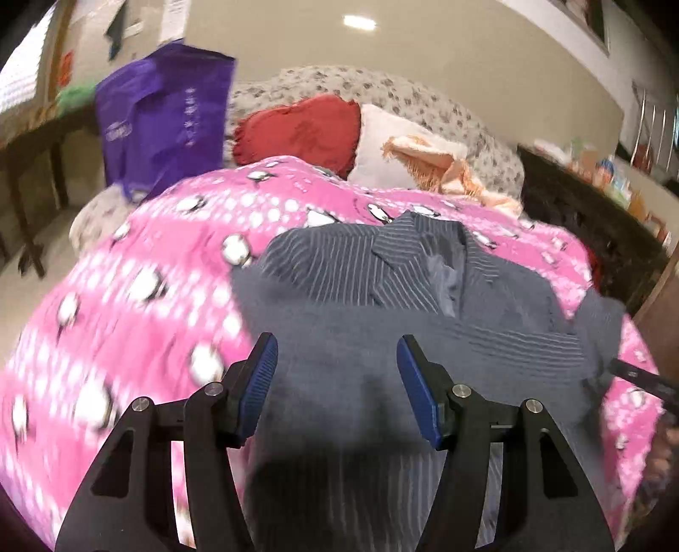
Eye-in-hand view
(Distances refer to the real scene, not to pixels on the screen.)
Operator: What's the straight distance from the point at (276, 116) over to the point at (176, 92)?
Robot: 15 inches
Operator: Which of these is closer to the viewer: the point at (534, 219) or the point at (176, 92)?
Robot: the point at (176, 92)
Operator: What is the Euclidean distance between the point at (534, 219) and the point at (458, 193)?
Robot: 26 inches
Operator: Find the distance between the point at (501, 146) and the point at (503, 264).
Robot: 35 inches
